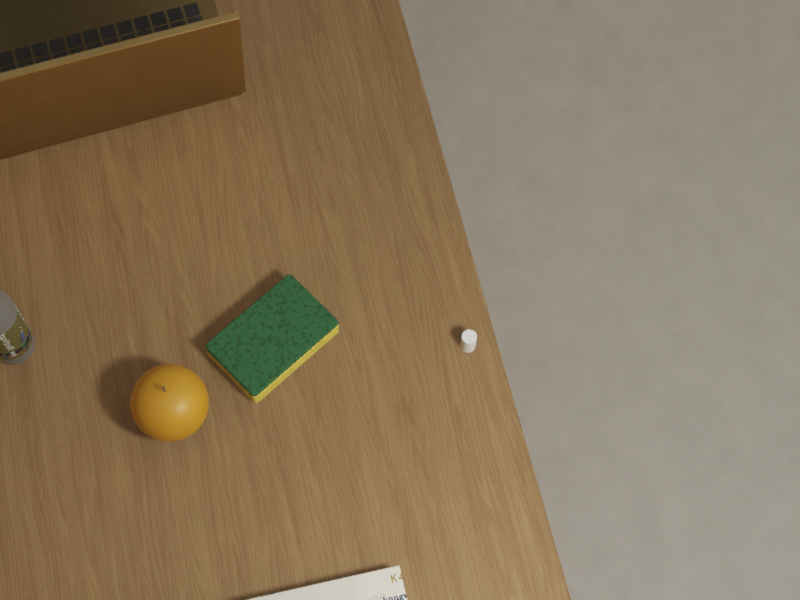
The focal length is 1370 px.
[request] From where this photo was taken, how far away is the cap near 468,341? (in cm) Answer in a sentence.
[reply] I'd estimate 136 cm.
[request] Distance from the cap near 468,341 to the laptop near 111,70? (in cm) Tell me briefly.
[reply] Around 44 cm.
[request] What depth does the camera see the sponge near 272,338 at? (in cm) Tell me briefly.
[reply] Close to 136 cm.
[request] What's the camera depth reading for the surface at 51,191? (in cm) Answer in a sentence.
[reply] It's 145 cm away.
